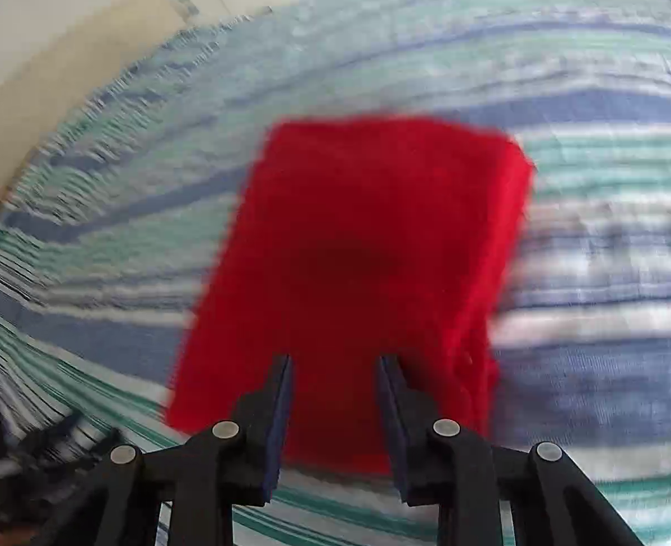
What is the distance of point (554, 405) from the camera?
0.397 ft

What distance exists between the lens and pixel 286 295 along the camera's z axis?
182mm

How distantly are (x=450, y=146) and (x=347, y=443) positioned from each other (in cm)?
17.0

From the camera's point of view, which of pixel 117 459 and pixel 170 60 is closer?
pixel 117 459

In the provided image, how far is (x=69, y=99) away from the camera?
2.705 ft

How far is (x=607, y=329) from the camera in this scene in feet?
0.41

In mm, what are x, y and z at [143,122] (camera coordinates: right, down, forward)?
(-534, -422, 797)

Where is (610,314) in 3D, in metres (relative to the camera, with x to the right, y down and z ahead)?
(0.132, 0.019, 0.127)

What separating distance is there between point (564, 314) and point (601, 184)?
94 mm

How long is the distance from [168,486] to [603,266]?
0.20 metres

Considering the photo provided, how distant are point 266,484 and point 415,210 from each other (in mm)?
145

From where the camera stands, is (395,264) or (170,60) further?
(170,60)

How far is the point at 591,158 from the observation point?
6.83 inches

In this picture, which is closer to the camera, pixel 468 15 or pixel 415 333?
pixel 415 333

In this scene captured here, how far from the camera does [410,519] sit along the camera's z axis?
0.393 ft

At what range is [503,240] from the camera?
0.16 metres

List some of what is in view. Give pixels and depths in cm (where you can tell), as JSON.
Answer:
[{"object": "striped bedspread", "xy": [633, 282]}, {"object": "folded red cloth", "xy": [371, 237], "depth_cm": 17.7}]

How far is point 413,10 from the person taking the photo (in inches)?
19.41
